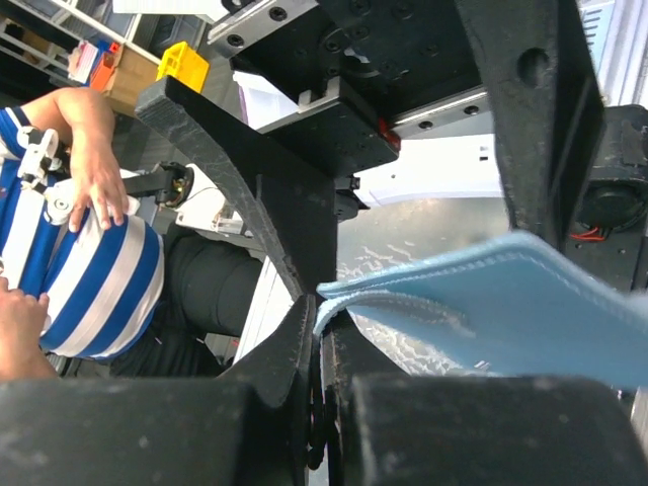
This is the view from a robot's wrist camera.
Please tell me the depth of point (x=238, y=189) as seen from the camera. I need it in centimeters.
It's roughly 17.5 cm from the lens.
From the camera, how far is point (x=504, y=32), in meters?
Approximately 0.107 m.
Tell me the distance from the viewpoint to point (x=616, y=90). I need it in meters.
0.491 m or so.
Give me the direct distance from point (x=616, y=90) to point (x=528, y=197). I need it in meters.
About 0.487 m apart.
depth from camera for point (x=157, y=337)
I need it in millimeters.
Estimated at 1093 mm.
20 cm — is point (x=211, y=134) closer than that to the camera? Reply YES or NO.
YES
